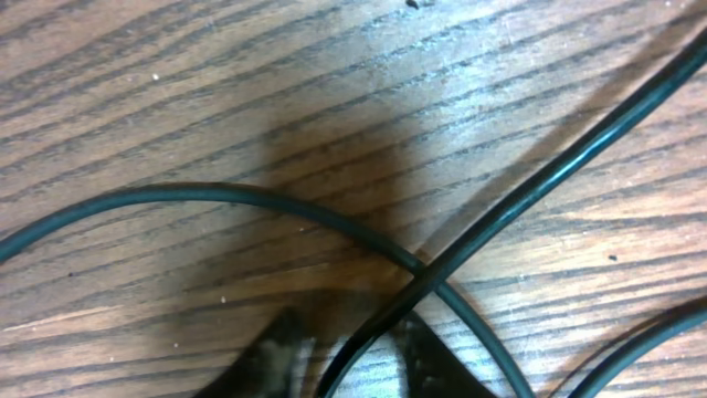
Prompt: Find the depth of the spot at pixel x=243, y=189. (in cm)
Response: approx. 9.0 centimeters

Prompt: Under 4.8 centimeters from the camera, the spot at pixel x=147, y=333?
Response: no

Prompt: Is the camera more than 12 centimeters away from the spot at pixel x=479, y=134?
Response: no

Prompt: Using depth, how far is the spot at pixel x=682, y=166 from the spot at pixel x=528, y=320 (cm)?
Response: approx. 5.4 centimeters

